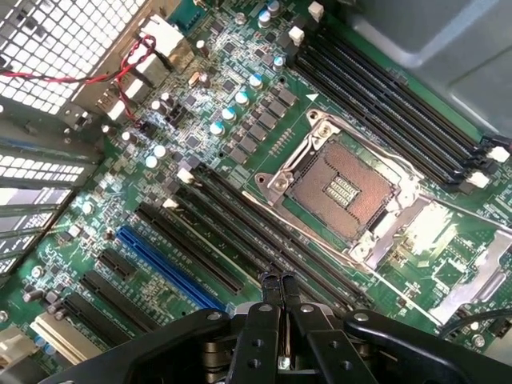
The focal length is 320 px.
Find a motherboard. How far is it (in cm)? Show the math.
Position in the image: (282, 152)
Edges: (82, 190), (503, 147)
Apparent span = sqrt((503 - 82)^2 + (190 - 147)^2) = 423 px
Physical span: about 28.1 cm
Distance from the camera = focal length * physical span / apparent span = 320 * 28.1 / 423 = 21.3 cm
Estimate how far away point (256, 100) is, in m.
0.218
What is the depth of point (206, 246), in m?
0.219
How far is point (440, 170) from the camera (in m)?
0.211
